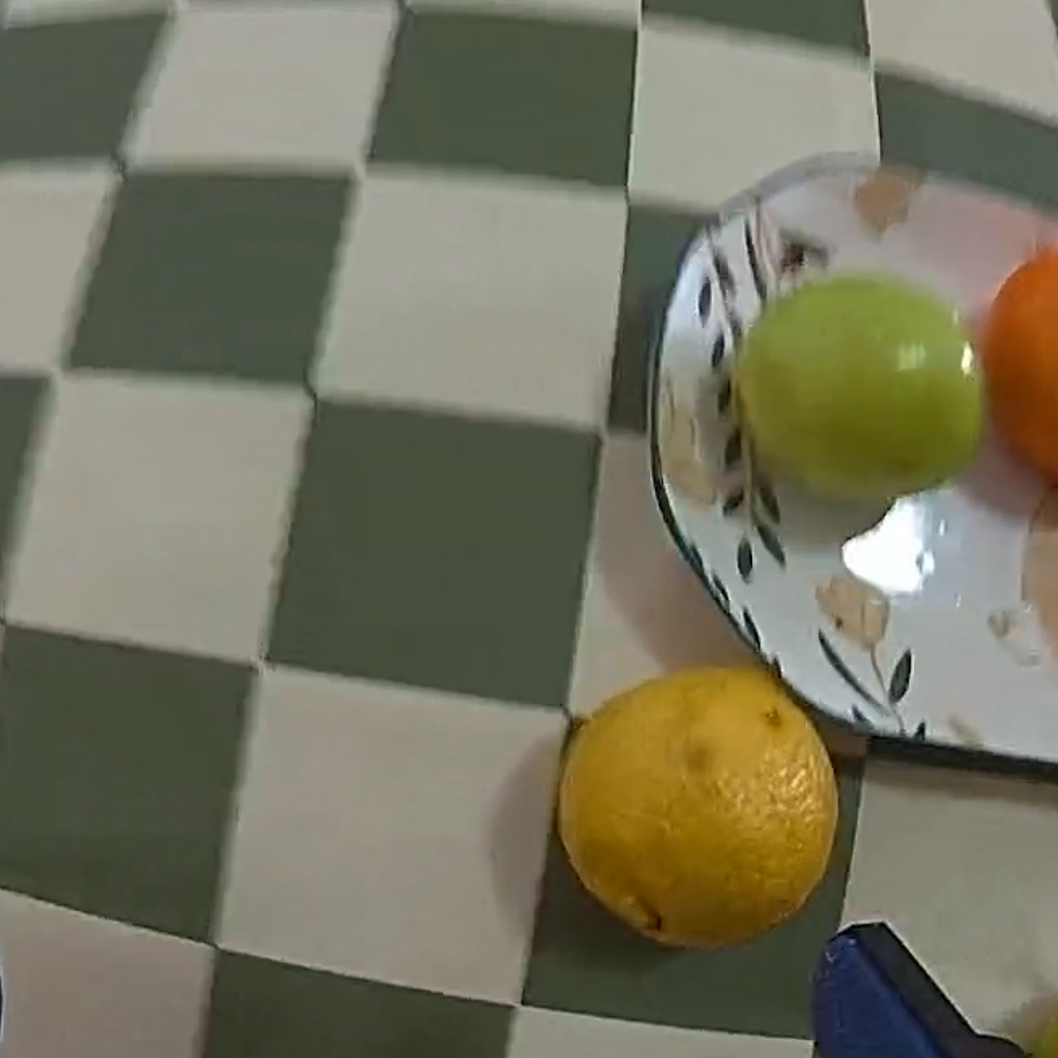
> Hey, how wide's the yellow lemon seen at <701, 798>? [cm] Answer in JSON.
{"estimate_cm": 5.8}
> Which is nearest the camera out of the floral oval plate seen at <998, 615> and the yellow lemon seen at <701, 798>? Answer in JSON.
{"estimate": "yellow lemon"}
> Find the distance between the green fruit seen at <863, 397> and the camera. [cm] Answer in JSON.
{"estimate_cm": 19.5}
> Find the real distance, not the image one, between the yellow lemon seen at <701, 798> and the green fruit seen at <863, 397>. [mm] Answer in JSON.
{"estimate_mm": 94}
